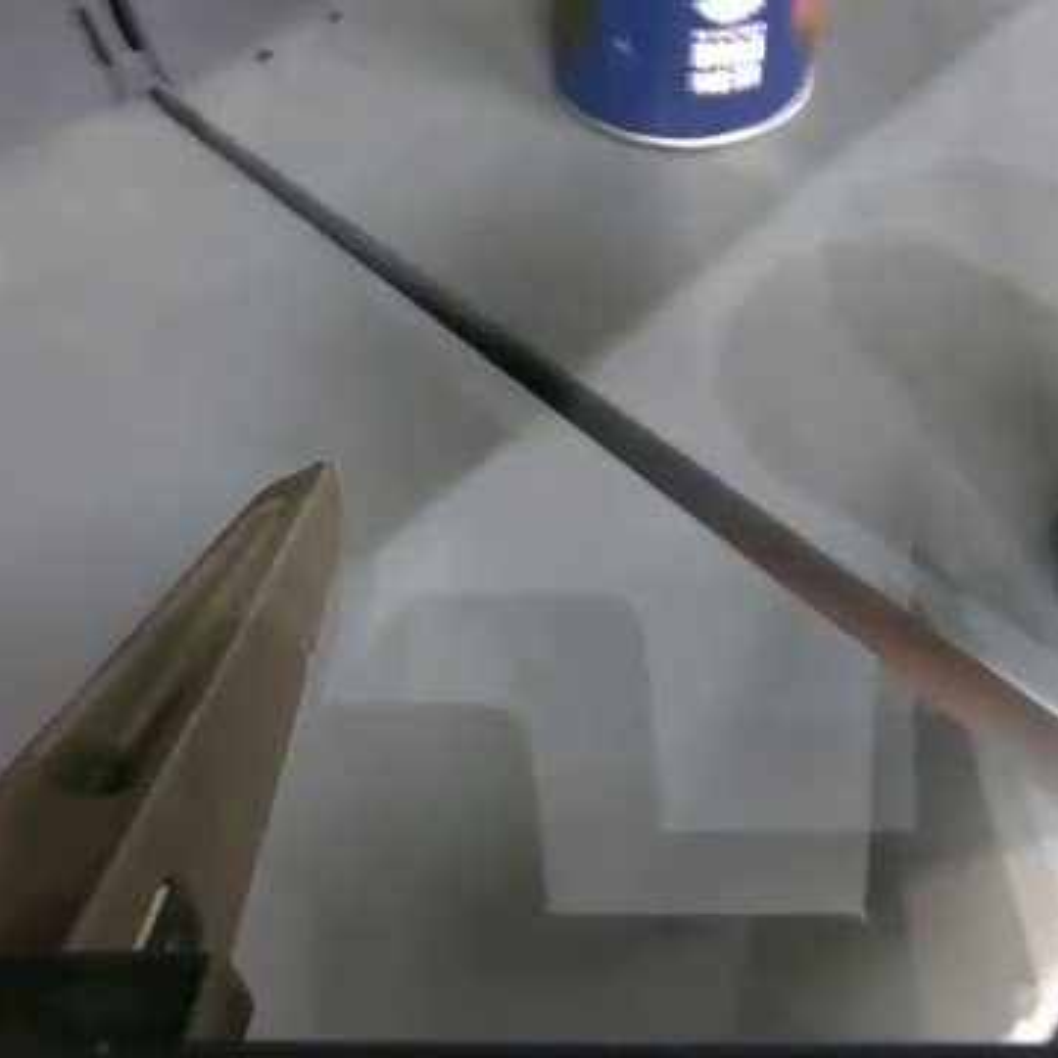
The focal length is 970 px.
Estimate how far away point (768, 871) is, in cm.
15.8
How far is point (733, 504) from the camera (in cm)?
19.2
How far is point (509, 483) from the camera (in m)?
0.194
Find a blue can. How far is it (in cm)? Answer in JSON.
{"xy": [686, 72], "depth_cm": 21.8}
